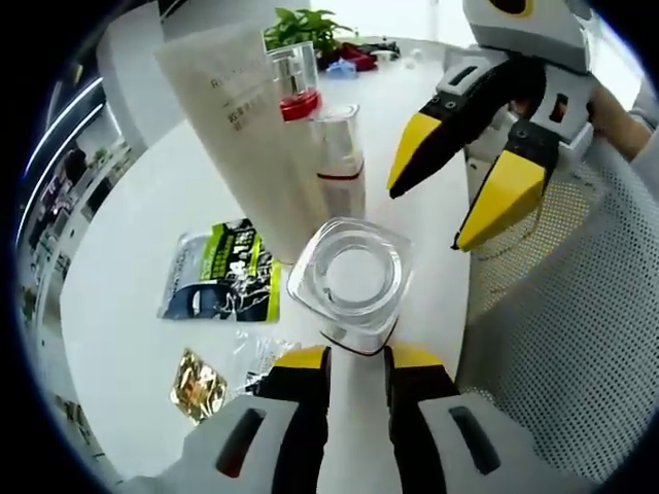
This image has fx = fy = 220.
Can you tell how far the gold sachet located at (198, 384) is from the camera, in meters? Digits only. 0.13
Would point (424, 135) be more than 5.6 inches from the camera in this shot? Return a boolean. false
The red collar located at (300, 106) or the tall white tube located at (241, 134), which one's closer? tall white tube
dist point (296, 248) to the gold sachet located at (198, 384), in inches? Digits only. 6
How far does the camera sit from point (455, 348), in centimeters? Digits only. 15
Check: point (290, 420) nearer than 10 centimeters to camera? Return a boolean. true
